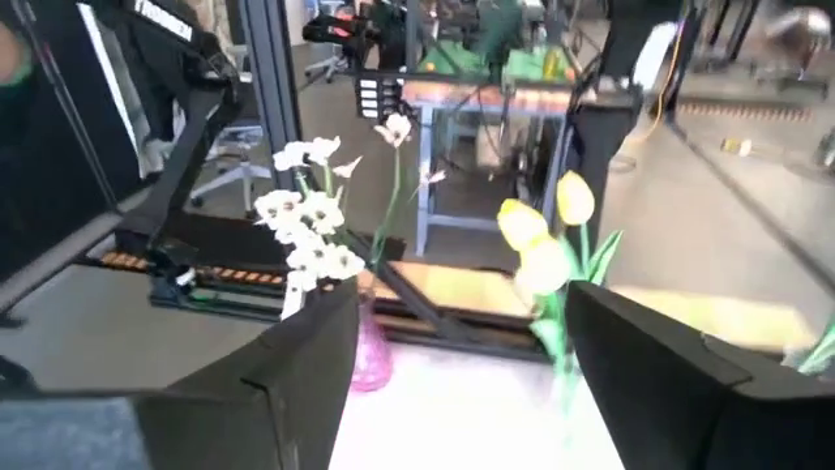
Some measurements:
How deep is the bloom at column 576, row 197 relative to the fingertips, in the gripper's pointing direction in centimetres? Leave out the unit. 28.6
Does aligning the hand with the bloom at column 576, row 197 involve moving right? yes
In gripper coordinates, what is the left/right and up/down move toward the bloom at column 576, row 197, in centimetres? right 13.8, then down 5.4
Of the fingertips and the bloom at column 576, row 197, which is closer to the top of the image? the bloom at column 576, row 197
